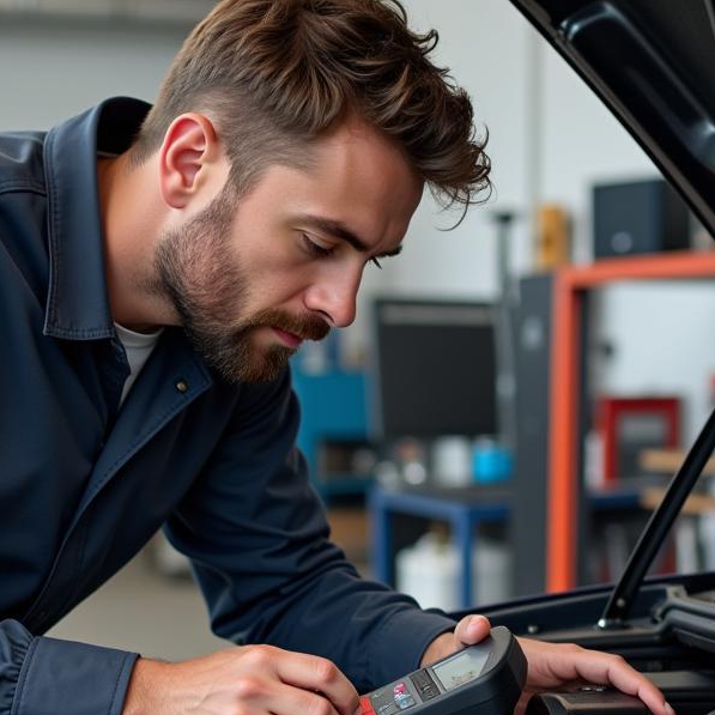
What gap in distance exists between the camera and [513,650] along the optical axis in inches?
42.6

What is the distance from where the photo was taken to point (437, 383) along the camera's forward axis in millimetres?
4385

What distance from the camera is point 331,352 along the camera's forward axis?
298 inches

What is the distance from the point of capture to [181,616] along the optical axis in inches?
214

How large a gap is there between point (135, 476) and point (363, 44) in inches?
20.0

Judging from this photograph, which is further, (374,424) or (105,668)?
(374,424)

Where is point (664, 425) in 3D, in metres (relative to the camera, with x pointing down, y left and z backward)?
(0.25, -1.12, -4.72)

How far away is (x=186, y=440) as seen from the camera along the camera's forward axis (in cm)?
148

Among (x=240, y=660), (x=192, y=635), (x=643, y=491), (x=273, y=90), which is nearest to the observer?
(x=240, y=660)

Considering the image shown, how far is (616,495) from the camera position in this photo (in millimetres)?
4089

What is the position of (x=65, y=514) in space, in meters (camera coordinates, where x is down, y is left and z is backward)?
(0.16, 0.30, -1.30)

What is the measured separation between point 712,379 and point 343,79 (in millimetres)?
3569

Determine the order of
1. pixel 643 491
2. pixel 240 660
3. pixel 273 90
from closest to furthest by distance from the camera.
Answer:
1. pixel 240 660
2. pixel 273 90
3. pixel 643 491

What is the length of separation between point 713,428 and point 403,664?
43cm

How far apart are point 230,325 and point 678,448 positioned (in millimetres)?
3545

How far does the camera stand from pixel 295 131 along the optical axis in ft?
4.05

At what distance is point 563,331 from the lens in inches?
154

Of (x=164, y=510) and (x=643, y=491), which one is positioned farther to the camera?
(x=643, y=491)

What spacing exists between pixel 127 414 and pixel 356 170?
362mm

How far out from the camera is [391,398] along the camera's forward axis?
4.30 m

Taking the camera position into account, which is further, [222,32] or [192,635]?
[192,635]

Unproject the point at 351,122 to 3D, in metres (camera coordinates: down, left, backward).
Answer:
(-0.22, 0.01, -1.25)

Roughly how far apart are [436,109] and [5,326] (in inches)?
18.6
